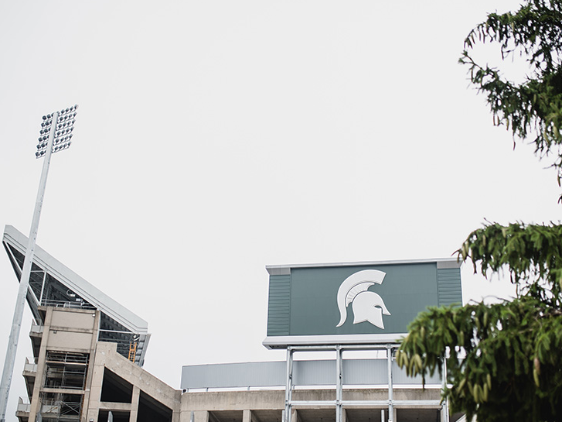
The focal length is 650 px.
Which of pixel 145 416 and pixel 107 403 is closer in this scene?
pixel 107 403

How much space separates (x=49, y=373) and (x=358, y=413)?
21.4 m

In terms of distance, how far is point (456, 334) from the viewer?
857 cm

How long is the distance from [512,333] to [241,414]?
38.5 meters

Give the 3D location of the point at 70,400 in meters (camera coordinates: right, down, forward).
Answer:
(-15.00, 13.54, 46.59)

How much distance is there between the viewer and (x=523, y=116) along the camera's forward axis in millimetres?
11433

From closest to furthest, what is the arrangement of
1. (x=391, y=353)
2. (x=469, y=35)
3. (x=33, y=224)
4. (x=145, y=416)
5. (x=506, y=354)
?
1. (x=506, y=354)
2. (x=469, y=35)
3. (x=33, y=224)
4. (x=391, y=353)
5. (x=145, y=416)

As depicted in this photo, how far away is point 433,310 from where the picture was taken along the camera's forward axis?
8.66 meters

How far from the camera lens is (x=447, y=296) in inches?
1568

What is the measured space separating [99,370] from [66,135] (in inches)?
637

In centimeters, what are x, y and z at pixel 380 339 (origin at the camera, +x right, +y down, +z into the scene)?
(611, 785, 3916)

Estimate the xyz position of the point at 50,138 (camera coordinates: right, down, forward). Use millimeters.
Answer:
(-10994, -3468, 31409)

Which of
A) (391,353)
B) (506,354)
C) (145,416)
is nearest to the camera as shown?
(506,354)

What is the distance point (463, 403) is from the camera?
8.53 meters

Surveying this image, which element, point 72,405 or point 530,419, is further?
point 72,405

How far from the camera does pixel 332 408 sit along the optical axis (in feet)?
137

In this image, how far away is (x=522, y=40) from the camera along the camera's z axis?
39.6ft

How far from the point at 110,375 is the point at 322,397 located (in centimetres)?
1549

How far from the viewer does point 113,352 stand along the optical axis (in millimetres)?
45226

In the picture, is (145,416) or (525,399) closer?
(525,399)

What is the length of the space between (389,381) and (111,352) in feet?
64.0

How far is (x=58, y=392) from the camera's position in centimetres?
4411

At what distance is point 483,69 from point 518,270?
12.6 feet
